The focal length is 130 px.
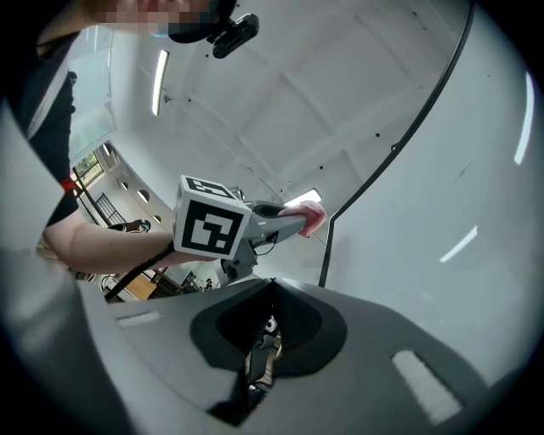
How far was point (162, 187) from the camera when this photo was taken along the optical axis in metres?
2.52

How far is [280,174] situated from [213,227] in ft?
8.35

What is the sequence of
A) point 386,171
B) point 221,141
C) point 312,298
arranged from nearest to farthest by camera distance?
point 312,298 < point 386,171 < point 221,141

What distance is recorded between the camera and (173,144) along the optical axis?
2.27 meters

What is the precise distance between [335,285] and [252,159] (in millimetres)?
2640

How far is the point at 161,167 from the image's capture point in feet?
8.40

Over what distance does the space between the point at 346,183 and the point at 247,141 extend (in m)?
1.97

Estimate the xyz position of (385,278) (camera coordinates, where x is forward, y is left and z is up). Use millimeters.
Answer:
(100, -118, -65)

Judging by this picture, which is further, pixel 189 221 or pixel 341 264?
pixel 341 264

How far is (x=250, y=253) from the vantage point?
0.17 metres

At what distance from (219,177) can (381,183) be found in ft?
10.05

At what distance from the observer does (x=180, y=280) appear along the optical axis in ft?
13.75

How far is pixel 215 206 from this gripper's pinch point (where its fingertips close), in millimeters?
77

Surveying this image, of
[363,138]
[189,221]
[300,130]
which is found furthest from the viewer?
[300,130]

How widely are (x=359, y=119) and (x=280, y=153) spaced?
4.526 ft

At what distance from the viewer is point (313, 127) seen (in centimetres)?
168.4

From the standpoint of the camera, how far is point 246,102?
65.97 inches

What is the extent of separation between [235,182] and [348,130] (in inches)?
94.84

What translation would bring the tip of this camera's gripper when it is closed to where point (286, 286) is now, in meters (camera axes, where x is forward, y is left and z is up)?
(-0.018, -0.017, 0.001)

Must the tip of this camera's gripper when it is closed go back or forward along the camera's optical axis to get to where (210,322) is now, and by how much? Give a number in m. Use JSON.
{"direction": "back", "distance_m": 0.060}

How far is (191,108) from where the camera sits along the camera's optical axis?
1.78 meters

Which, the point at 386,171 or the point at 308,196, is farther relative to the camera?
the point at 308,196

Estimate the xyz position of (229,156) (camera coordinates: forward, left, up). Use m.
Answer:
(2.438, 0.863, 1.218)

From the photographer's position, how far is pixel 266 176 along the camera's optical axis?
8.634 feet

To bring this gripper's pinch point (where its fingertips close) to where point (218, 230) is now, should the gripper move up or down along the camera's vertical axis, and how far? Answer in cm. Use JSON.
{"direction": "up", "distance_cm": 3.8}

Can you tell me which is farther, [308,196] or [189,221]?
[308,196]

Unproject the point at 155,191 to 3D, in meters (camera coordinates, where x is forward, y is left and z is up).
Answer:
(2.375, 2.736, 0.573)
